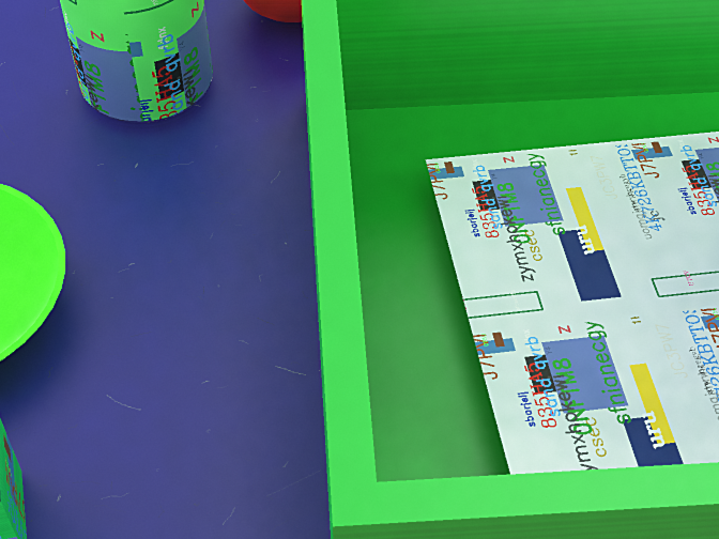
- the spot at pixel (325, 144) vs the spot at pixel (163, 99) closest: The spot at pixel (325, 144).
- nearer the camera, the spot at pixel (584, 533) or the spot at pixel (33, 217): The spot at pixel (584, 533).
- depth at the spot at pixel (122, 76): 23.5 inches.
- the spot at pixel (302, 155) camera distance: 24.1 inches.
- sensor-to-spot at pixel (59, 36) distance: 26.2 inches.
